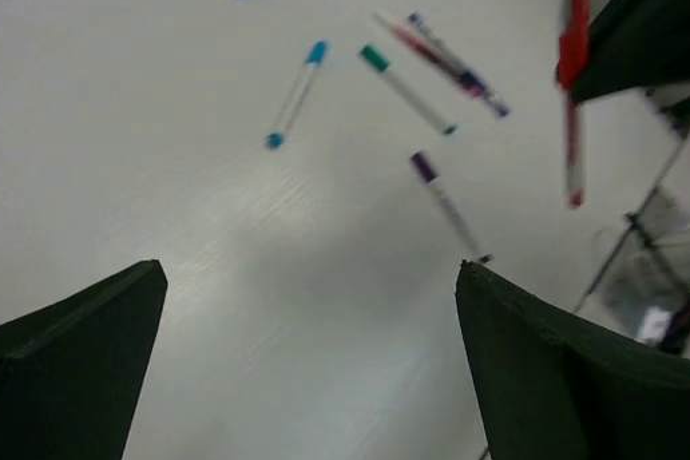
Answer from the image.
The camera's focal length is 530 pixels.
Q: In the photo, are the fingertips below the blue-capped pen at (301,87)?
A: yes
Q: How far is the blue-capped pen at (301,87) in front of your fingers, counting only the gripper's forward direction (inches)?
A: 12.2 inches
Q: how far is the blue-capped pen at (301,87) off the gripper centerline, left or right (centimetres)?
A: 1.5 centimetres left
